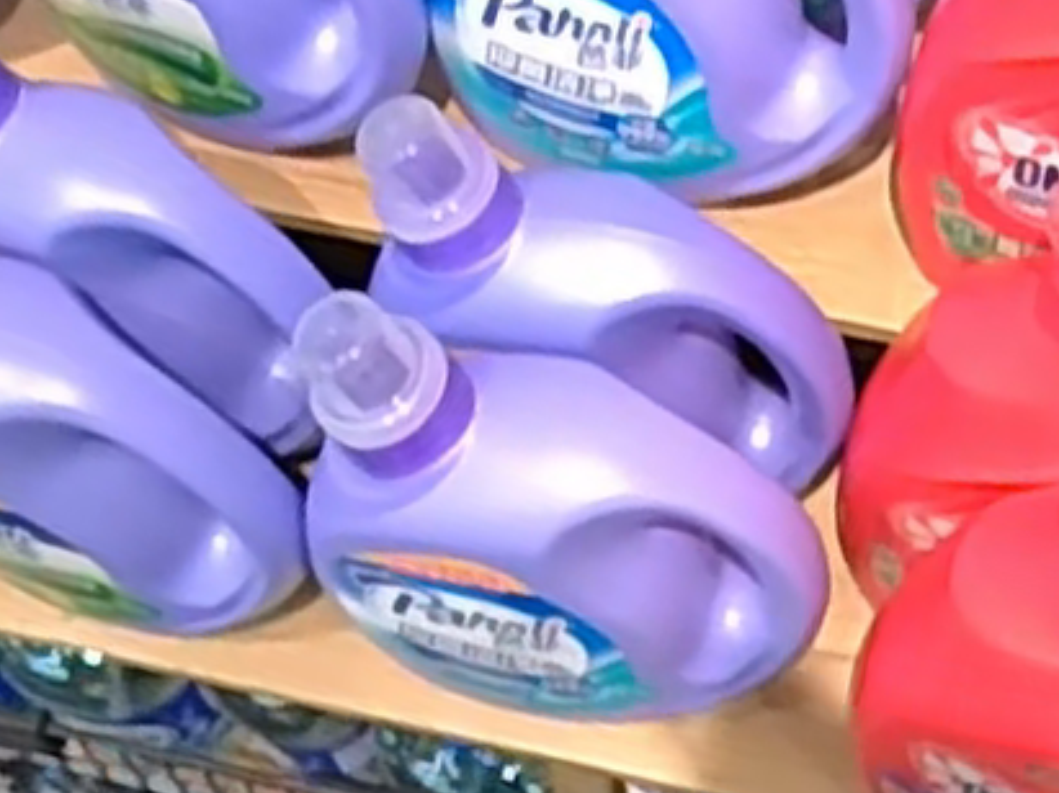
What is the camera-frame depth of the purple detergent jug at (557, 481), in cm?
74.7
